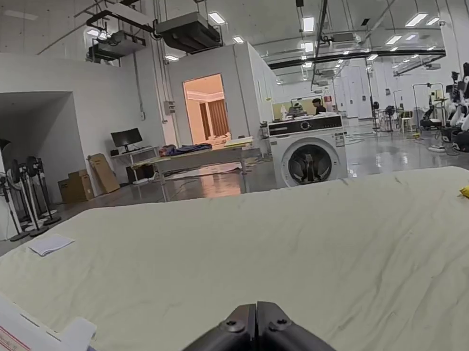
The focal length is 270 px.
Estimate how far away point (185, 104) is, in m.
7.025
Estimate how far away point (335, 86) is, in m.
7.387
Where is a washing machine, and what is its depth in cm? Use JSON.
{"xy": [307, 146], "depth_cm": 212.6}
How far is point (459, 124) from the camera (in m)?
3.999
